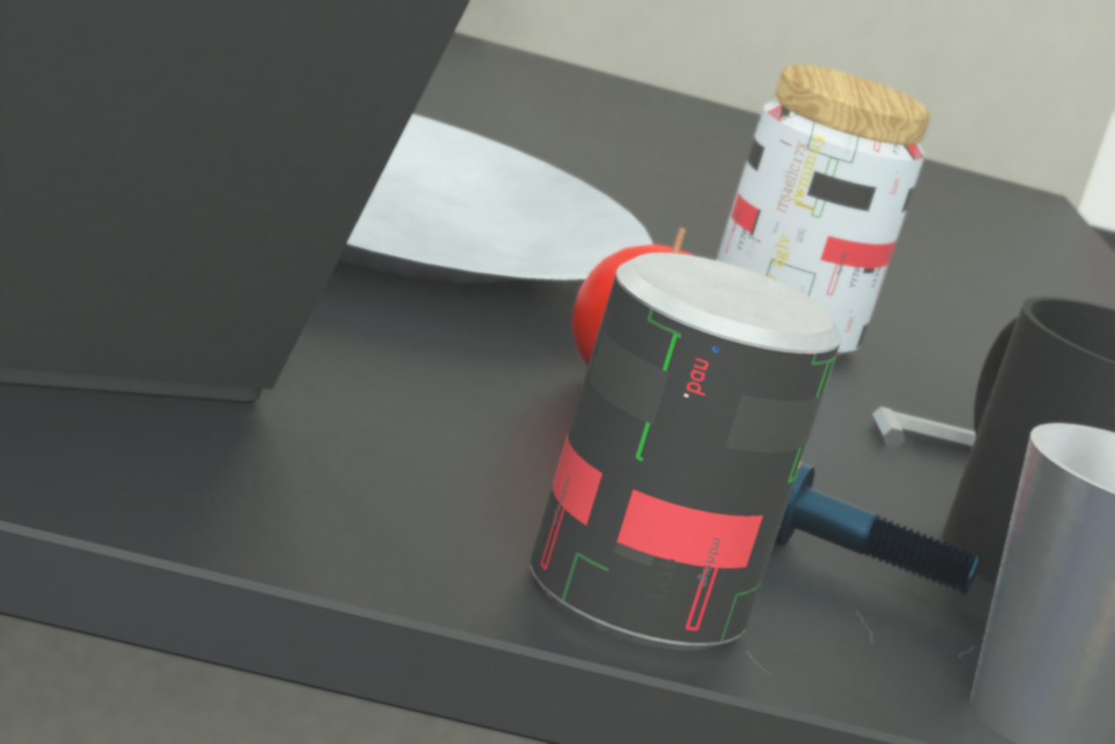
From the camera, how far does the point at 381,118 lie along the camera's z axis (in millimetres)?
837

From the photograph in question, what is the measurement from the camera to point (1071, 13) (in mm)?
1668

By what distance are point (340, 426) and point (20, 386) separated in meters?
0.116

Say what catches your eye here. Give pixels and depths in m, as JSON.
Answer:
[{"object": "can", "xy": [683, 450], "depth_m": 0.787}, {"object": "jar", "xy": [827, 191], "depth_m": 1.140}]

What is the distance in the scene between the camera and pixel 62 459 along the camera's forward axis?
2.695ft

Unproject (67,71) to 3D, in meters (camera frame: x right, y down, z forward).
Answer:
(-0.149, -0.091, 0.780)

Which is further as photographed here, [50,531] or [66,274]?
[66,274]

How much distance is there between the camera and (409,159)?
127.1 centimetres

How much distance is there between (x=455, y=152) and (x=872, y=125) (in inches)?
9.49

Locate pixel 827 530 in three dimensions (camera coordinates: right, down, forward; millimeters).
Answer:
(97, 56, 919)

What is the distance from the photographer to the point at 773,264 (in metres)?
1.155

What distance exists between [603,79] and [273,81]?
33.34 inches

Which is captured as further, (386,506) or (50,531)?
(386,506)

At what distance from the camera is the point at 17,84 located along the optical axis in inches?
30.61

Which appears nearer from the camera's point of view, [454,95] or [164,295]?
[164,295]

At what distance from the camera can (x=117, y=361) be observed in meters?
0.878

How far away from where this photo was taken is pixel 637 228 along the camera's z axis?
1212 millimetres

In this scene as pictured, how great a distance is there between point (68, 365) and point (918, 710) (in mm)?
306
